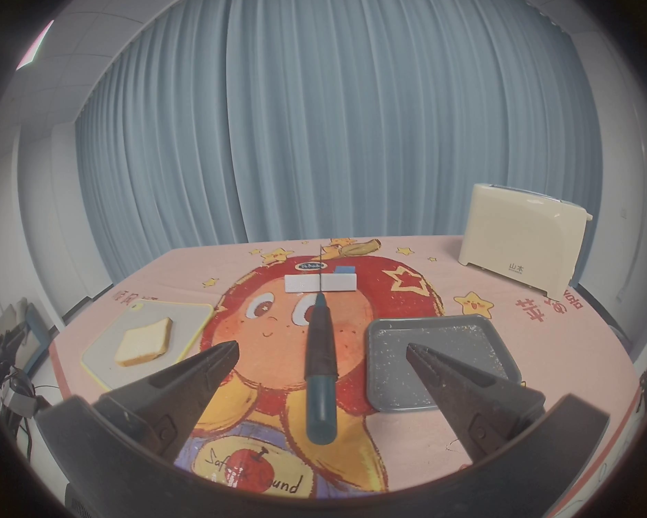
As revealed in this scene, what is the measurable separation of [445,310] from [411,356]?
0.17 meters

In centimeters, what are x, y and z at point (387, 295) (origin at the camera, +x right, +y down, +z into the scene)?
(9.7, 5.6, 25.9)

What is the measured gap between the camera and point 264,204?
99.5 centimetres

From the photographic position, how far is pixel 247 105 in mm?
746

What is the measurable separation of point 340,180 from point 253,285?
2.460 ft

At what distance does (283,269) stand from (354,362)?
244mm

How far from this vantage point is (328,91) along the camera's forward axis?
0.68 meters

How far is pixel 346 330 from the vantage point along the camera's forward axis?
0.21 m

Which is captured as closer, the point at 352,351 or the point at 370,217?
the point at 352,351

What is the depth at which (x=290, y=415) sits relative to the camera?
0.405 ft

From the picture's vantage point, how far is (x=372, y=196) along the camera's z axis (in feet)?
2.91

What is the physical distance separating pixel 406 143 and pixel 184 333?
3.530 ft

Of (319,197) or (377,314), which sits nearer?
(377,314)

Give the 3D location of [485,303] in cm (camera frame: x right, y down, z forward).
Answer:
(24.1, 6.8, 20.6)

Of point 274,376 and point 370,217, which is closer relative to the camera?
point 274,376

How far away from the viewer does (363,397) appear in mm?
135

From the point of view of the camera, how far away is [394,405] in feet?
0.39

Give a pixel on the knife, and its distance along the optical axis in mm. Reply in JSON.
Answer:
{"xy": [320, 379], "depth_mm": 108}
